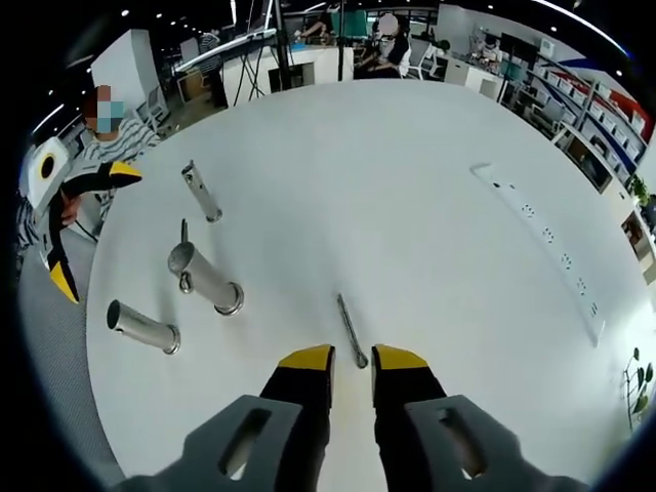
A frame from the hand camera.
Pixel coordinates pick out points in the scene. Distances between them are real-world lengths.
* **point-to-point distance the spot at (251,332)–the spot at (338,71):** 187.0 centimeters
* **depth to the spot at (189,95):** 273.5 centimeters
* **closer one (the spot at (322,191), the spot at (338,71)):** The spot at (322,191)
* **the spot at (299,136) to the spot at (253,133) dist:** 8.6 centimeters
